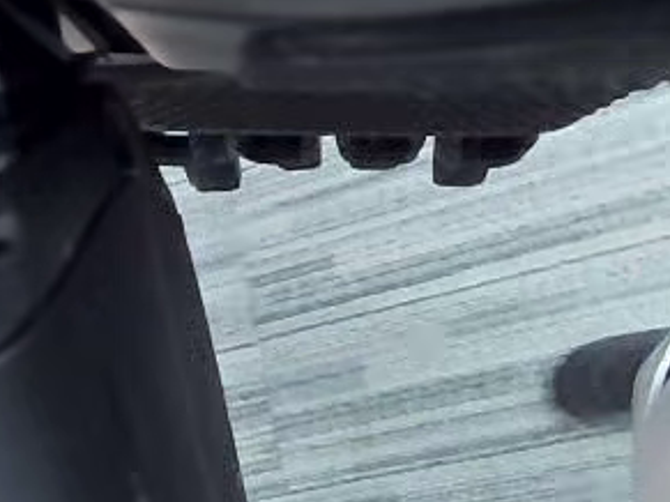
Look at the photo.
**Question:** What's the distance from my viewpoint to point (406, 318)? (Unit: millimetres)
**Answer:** 610 mm

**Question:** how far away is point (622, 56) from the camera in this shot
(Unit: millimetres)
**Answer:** 70 mm

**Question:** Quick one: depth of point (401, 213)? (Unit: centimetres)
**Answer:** 63.0 cm

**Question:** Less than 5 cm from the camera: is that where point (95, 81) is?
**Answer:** no

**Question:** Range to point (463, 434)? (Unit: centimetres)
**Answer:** 57.8 cm

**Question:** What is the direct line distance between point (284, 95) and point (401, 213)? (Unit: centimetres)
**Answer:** 55.6 cm

